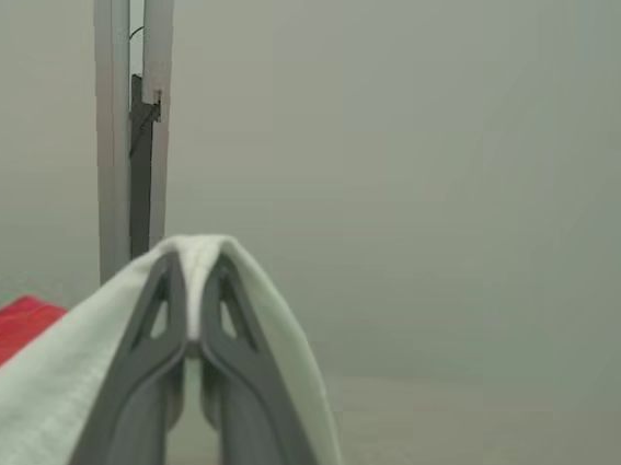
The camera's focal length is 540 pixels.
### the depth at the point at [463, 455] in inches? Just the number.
12.7

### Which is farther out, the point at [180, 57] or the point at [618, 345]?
point at [618, 345]

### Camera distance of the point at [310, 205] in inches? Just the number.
24.7

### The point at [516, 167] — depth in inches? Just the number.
24.5

